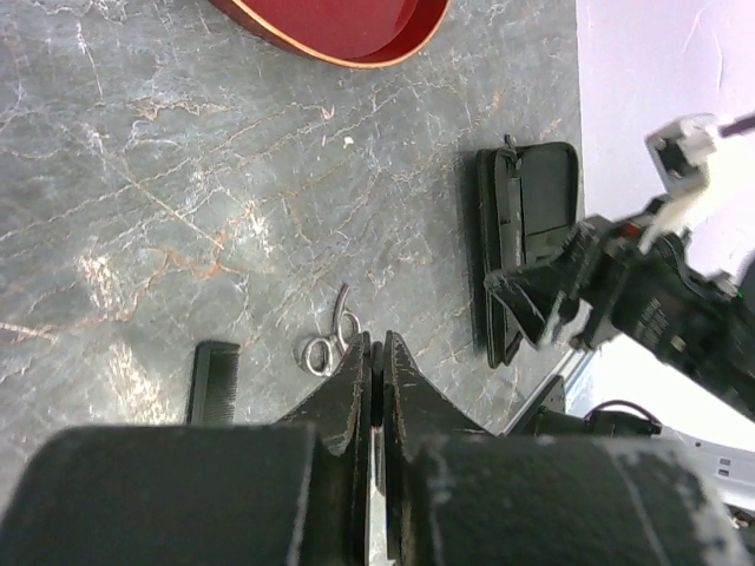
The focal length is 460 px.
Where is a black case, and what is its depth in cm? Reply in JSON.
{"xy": [531, 182], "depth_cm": 52.6}
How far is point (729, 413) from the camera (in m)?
0.737
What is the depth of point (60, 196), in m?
0.195
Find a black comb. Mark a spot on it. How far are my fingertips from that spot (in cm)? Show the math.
Where the fingertips would meet: pixel (379, 342), depth ≈ 14.9 cm
Black comb: pixel (216, 359), depth ≈ 25.5 cm
Ahead = object depth - fingertip depth = 25.5 - 14.9 = 10.6 cm
Right of the fingertips ≈ -9.1 cm
Down from the fingertips ≈ 2.2 cm
Straight-line distance = √(ahead² + right² + down²) = √(10.6² + (-9.1)² + 2.2²) = 14.1 cm
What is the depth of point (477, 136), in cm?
45.6
